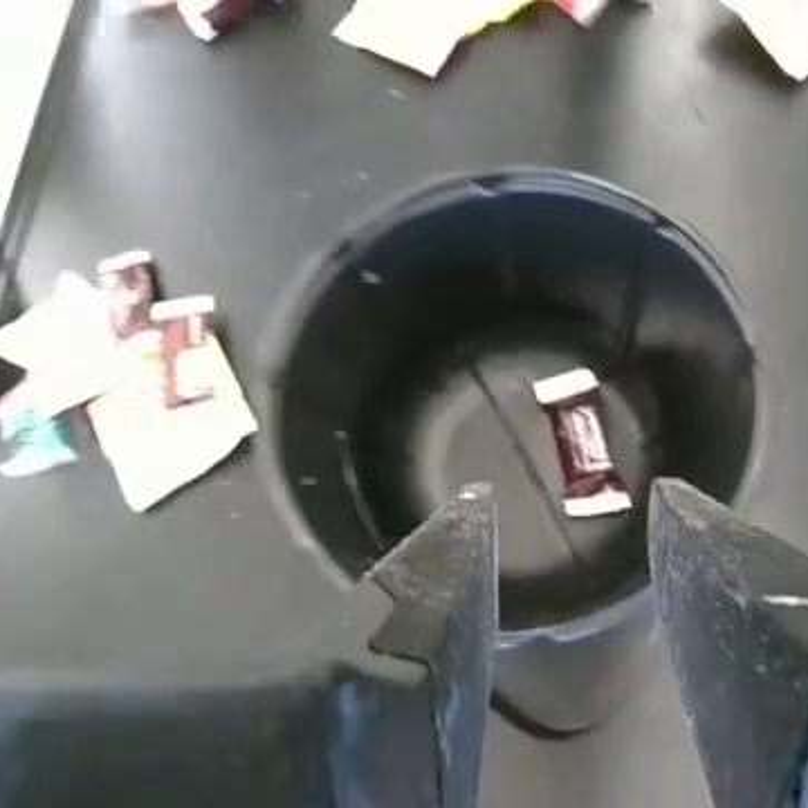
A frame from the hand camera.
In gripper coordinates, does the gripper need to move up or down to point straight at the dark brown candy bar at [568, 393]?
You'd move down.
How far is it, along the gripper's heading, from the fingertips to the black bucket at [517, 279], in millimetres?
That'd be 250 millimetres.
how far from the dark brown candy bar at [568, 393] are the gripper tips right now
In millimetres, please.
269 millimetres.
